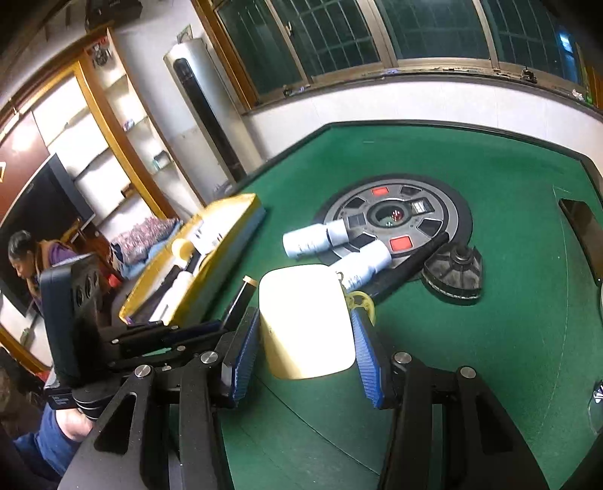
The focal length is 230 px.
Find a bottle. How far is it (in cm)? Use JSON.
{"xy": [315, 239], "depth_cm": 26.9}
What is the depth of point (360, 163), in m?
0.422
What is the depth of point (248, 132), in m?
1.815
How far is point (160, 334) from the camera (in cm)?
16.8
